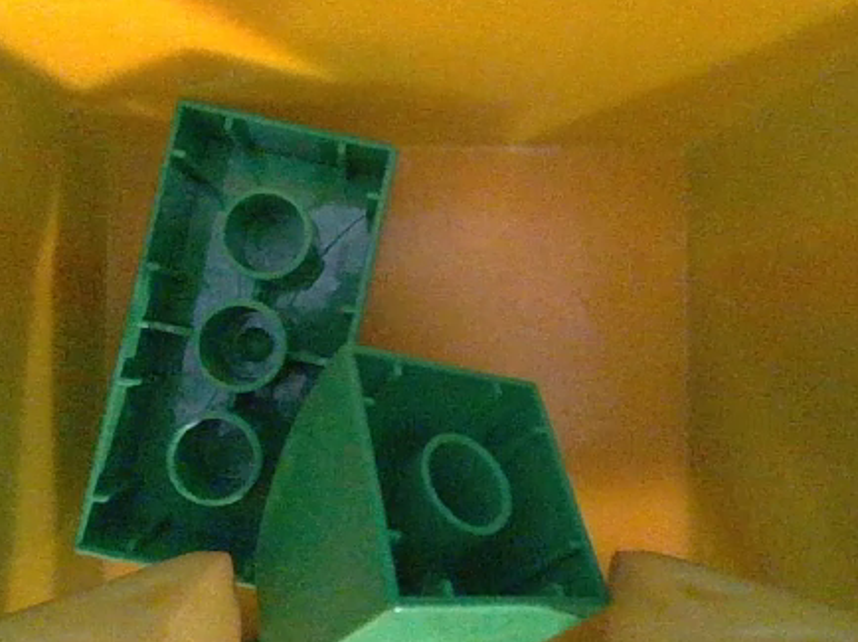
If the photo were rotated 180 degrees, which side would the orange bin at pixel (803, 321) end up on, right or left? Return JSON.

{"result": "left"}

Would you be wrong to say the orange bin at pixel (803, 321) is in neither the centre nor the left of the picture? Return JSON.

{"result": "no"}

